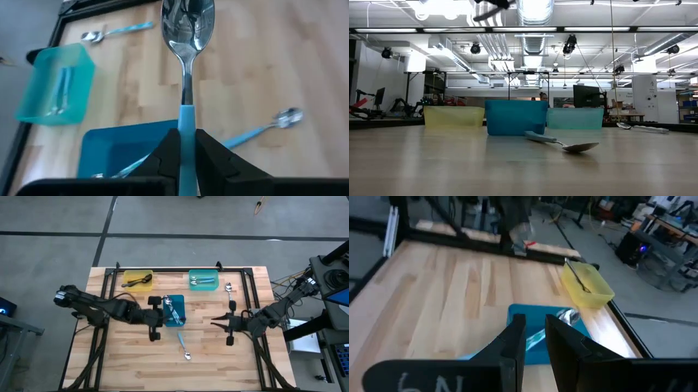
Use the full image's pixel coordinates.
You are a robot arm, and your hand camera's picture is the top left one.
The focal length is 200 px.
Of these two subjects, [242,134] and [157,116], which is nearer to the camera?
[242,134]

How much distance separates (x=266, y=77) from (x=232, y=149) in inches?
6.09

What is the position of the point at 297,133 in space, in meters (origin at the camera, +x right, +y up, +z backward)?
(0.199, -0.058, -0.319)

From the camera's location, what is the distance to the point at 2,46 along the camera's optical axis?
85.68 inches

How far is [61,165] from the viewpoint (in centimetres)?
38.8

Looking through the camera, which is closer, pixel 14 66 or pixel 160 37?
pixel 160 37

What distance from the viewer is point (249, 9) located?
0.462 metres

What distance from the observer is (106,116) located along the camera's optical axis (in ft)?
1.370

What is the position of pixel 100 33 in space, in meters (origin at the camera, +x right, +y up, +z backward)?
(-0.206, 0.180, -0.541)

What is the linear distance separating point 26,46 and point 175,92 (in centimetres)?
238.8

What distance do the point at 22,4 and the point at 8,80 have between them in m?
1.251

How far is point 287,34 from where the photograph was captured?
0.409 metres

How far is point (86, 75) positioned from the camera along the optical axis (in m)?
0.453

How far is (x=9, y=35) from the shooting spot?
7.335 ft

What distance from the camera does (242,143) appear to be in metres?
0.331

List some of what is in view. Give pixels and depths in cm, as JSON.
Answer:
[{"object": "spoon", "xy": [186, 29], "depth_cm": 10.7}]

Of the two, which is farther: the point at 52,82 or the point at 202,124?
the point at 52,82

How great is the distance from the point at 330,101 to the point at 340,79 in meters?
0.047
